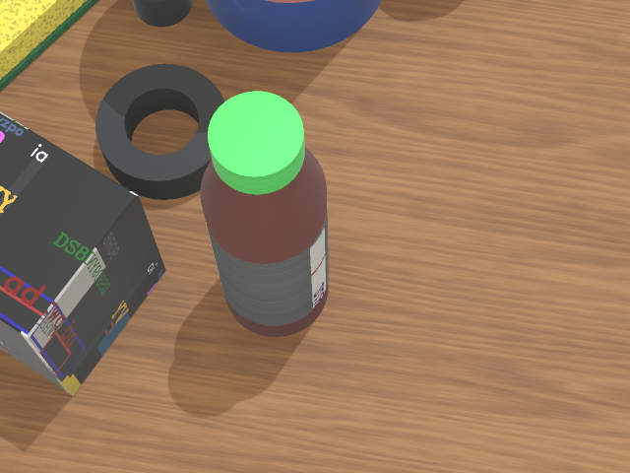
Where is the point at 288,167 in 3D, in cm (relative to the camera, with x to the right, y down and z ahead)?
(-0.8, -2.1, 36.7)

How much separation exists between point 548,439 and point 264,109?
0.620 ft

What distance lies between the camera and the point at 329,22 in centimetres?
52.4

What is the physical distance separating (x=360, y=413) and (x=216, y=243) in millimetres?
104

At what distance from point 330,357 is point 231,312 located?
45 mm

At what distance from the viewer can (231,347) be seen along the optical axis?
488 millimetres

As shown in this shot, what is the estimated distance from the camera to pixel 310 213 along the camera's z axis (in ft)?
1.309

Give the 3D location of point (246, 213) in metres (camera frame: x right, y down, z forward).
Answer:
(-0.022, -0.008, 0.388)

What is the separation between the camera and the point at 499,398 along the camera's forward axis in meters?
0.478

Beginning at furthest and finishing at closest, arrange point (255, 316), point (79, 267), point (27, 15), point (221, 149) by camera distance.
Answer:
point (27, 15), point (255, 316), point (79, 267), point (221, 149)

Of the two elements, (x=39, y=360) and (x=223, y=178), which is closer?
(x=223, y=178)

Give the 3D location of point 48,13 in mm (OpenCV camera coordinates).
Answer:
(-118, -99, 527)

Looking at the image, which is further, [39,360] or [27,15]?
[27,15]

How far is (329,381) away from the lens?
0.481 meters

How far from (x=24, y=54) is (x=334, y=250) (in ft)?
0.544

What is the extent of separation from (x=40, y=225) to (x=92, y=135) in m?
0.108

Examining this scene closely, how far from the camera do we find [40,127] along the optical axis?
52.9 centimetres

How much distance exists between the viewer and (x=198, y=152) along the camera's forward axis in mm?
501

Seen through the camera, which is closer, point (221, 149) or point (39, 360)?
point (221, 149)

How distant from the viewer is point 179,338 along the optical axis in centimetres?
49.0

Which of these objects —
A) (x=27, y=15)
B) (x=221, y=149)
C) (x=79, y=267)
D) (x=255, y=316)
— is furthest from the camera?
(x=27, y=15)

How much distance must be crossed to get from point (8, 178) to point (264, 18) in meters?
0.144

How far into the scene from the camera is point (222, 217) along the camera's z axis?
0.395 m
